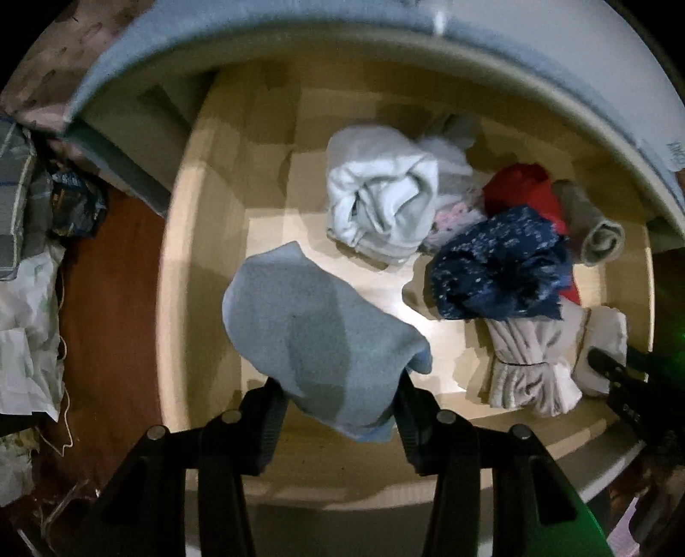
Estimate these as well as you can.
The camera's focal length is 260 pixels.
Give me the depth of the spot at <534, 285>. [m] Round it. Tell me briefly.
Answer:
Maybe 0.12 m.
the spot at <286, 387> further than 0.052 m from cam
Answer:
yes
Say how far the spot at <534, 285> is from the spot at <484, 123>. [m] Round it. Tell me briefly.
Answer:
roughly 0.19 m
Give the depth of the spot at <444, 262> relative to the camera. [m] Round it. Tell me briefly.
Answer:
0.16 m, roughly.
Please tell me the depth of the spot at <484, 123> as seen from the camera. [m] Round it. Tell me briefly.
Answer:
Estimated at 0.20 m.
Who is nearer to the camera, the spot at <304, 486> or the spot at <314, 446>? Tell me briefly.
Answer:
That would be the spot at <304, 486>.
The spot at <515, 217> from the spot at <286, 387>, distance? [m] Round it. Tell me briefly.
Answer:
Somewhere around 0.16 m.
How much distance separates the camera from the spot at <515, 217>? [m] Round it. Tell me briefly.
Answer:
0.13 m.
